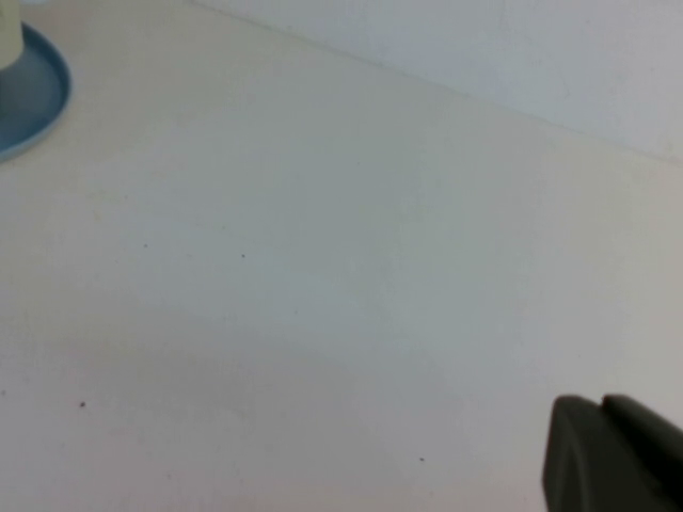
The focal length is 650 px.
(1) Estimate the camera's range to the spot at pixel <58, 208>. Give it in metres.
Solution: About 0.293 m
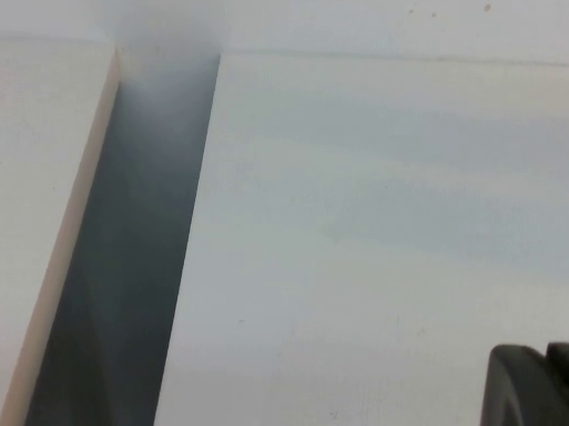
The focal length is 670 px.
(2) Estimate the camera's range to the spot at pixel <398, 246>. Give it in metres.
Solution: About 0.378 m
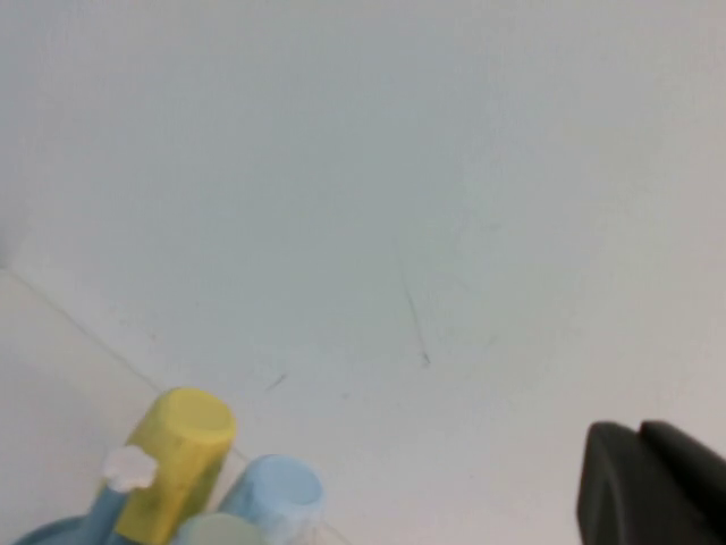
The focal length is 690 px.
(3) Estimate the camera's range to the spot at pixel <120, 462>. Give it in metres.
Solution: About 0.391 m
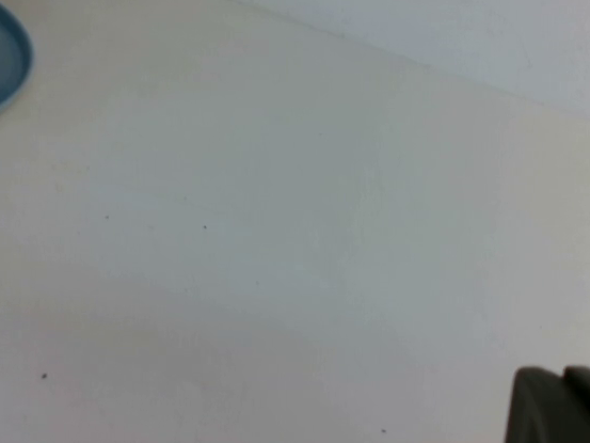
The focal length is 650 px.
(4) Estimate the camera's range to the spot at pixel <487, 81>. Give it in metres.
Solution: About 0.489 m
